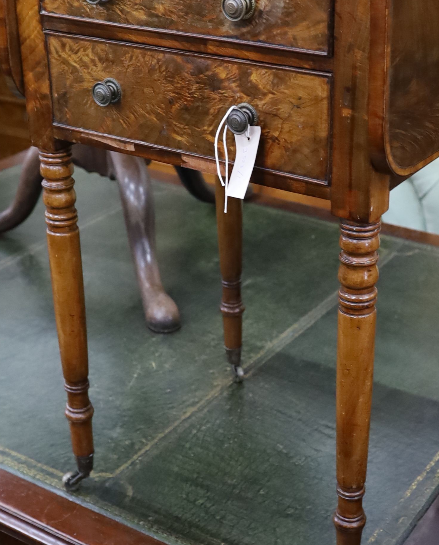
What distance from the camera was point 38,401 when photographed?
59.7 inches

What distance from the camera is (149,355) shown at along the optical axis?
64.5 inches

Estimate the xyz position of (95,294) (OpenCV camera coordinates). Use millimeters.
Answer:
(-251, 43, 1861)

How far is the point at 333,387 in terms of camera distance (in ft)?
5.03

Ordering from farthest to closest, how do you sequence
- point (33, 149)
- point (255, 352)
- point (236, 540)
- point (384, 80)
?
point (33, 149) → point (255, 352) → point (236, 540) → point (384, 80)

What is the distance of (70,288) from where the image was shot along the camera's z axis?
1.20 meters

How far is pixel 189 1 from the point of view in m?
0.93

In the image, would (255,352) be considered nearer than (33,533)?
No

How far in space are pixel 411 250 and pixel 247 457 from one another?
0.78 meters

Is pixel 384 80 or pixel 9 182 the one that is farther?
pixel 9 182

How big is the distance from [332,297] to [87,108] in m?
0.87

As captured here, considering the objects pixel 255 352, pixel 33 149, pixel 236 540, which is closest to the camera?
pixel 236 540

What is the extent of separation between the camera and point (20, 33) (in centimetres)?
109

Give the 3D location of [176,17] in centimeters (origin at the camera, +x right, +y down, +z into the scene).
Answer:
(-5, -27, 95)

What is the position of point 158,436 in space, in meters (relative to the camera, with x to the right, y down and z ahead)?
(-0.09, 0.25, 1.43)

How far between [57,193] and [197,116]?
251mm

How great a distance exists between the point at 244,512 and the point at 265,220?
1.02 m

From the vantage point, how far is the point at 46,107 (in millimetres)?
1116

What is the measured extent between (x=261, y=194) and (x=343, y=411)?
1.37 meters

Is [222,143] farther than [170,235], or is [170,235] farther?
[170,235]

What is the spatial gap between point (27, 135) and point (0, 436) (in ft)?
5.98

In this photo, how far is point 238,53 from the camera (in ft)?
3.02

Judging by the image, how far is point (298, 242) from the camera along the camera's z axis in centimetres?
205
